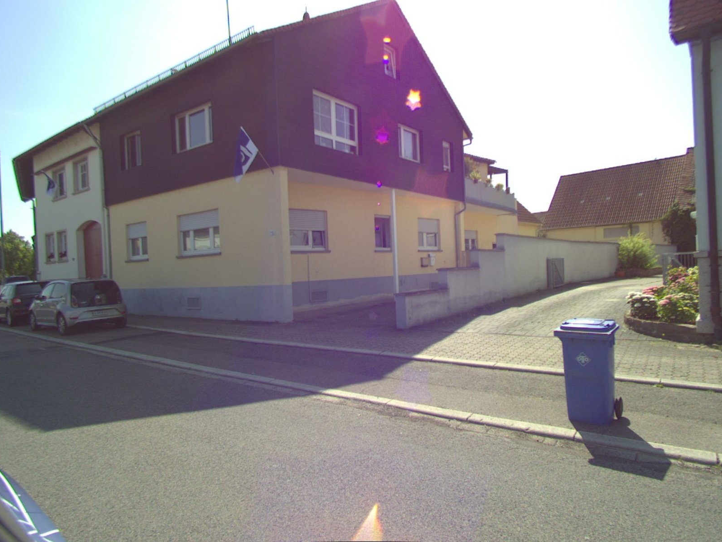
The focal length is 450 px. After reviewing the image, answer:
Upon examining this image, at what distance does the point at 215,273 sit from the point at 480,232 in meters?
16.7

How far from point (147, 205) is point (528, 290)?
45.4 ft

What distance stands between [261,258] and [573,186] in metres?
41.2

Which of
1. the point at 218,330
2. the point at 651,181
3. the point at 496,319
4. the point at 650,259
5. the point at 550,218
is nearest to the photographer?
the point at 496,319

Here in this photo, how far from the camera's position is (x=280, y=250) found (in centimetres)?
1213

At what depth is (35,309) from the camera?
13.6 meters

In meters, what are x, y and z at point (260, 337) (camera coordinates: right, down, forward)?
(-2.29, 1.46, 10.29)

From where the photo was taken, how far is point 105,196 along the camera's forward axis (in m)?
17.5

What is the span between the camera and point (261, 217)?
1250cm

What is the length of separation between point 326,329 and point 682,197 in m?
37.5

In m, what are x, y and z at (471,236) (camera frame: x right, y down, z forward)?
(6.30, -1.89, 25.43)

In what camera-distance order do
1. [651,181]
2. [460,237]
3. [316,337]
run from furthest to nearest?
1. [651,181]
2. [460,237]
3. [316,337]

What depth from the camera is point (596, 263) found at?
22964mm

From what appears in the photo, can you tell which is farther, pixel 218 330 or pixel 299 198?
pixel 299 198

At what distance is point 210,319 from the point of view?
45.7 feet

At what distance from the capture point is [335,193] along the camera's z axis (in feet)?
51.1

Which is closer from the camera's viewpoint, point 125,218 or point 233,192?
point 233,192

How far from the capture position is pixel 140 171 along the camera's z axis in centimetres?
1604

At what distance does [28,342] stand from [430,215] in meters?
14.4

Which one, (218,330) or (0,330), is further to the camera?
(0,330)

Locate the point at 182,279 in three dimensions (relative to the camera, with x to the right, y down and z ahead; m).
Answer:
(-5.83, 0.28, 14.86)

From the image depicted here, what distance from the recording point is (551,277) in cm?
1772

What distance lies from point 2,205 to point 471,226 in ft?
85.0
